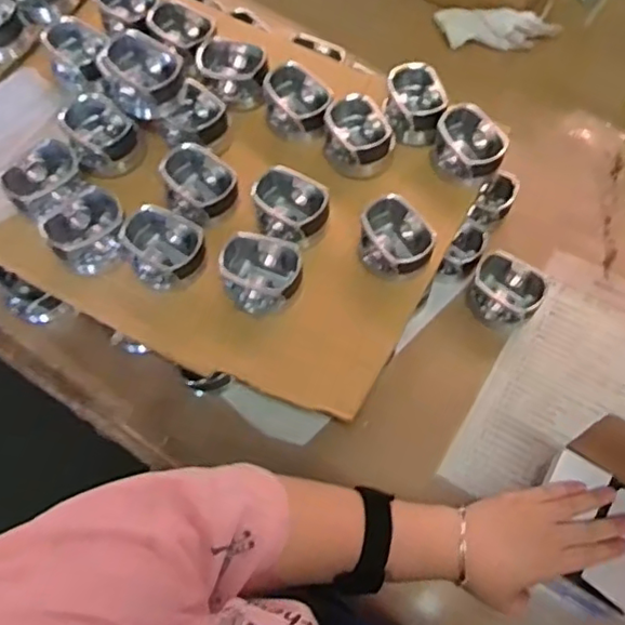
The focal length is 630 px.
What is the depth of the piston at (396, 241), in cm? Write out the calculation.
Edges: (396, 194), (396, 278)
True size ~ 8.3 cm
Size in pixels = 278 - 194 = 84 px
Distance from the camera = focal length * true size / size in pixels = 630 * 8.3 / 84 = 62.2 cm
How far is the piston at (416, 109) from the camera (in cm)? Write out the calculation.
Edges: (416, 61), (416, 146)
True size ~ 9.5 cm
Size in pixels = 146 - 61 = 85 px
Distance from the camera = focal length * true size / size in pixels = 630 * 9.5 / 85 = 70.4 cm
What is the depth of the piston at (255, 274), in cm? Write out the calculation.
Edges: (219, 273), (302, 273)
True size ~ 8.1 cm
Size in pixels = 302 - 219 = 83 px
Distance from the camera = focal length * true size / size in pixels = 630 * 8.1 / 83 = 61.5 cm
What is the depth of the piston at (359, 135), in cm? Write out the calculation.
Edges: (358, 92), (358, 178)
True size ~ 9.3 cm
Size in pixels = 178 - 92 = 86 px
Distance from the camera = focal length * true size / size in pixels = 630 * 9.3 / 86 = 68.1 cm
